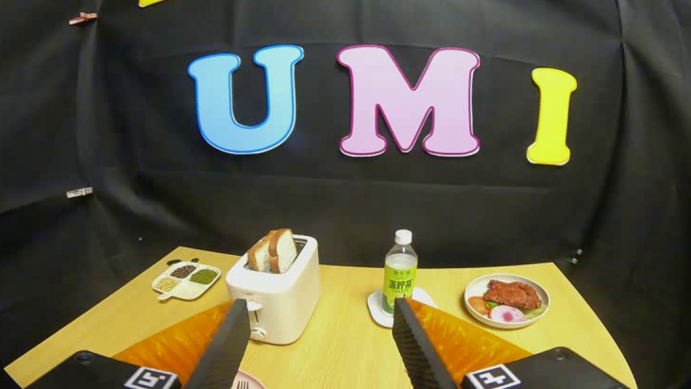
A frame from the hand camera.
**Question:** Is the surface at [388, 352] nearer the camera than the surface at [97, 36], or is it the reverse? Reply in plain English.
**Answer:** Looks like the surface at [388, 352].

**Question:** Is the surface at [331, 108] nearer the camera than the surface at [252, 238], or is it the reverse? Reply in plain English.
**Answer:** Looks like the surface at [331, 108].

**Question:** Give me the depth of the surface at [459, 219]. Reply in plain English.
**Answer:** Estimated at 0.793 m.

**Question:** how far is it the surface at [569, 189] to the surface at [331, 108]
Reply in plain English.
**Answer:** roughly 0.723 m

**Question:** How far away does the surface at [569, 189] sit from the point where this was shot? Reply in plain English.
**Answer:** The depth is 0.726 m.

